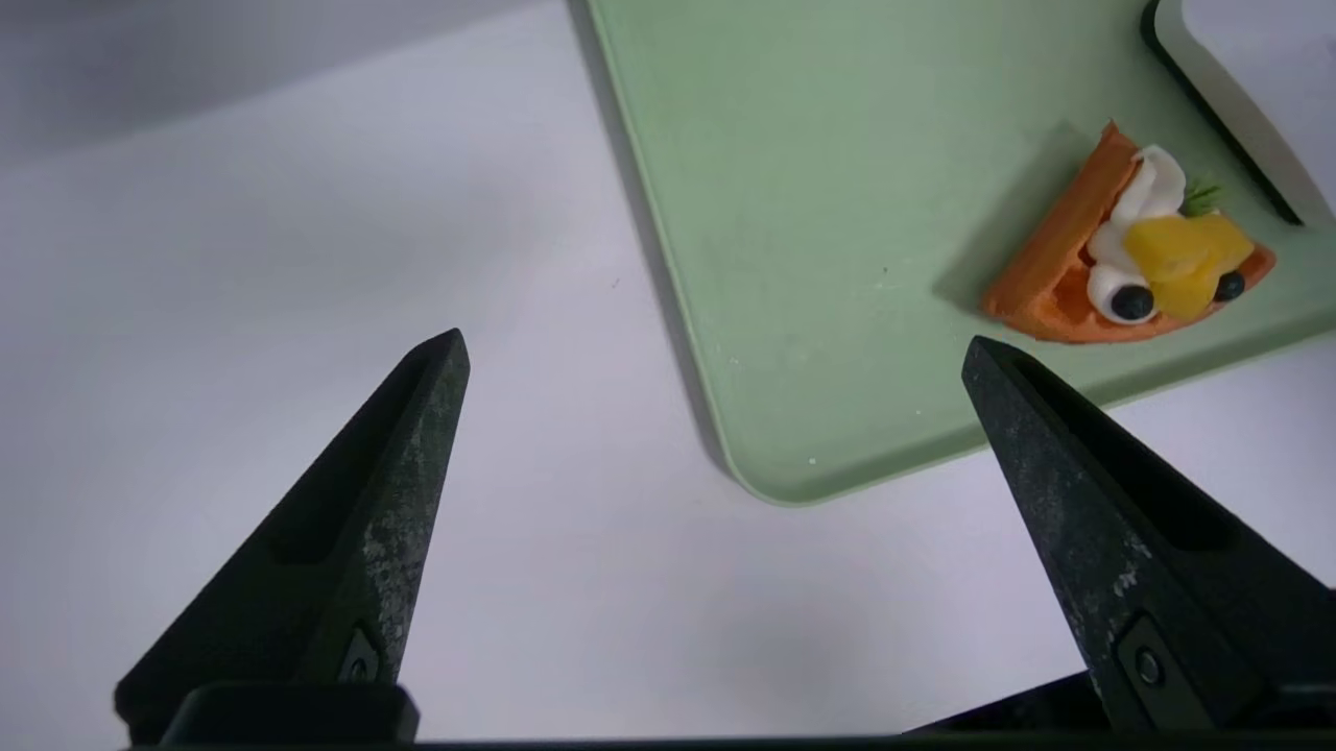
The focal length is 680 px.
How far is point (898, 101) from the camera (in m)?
0.269
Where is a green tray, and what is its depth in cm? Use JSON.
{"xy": [864, 134], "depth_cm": 27.1}
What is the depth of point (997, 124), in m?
0.274
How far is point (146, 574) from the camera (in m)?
0.284
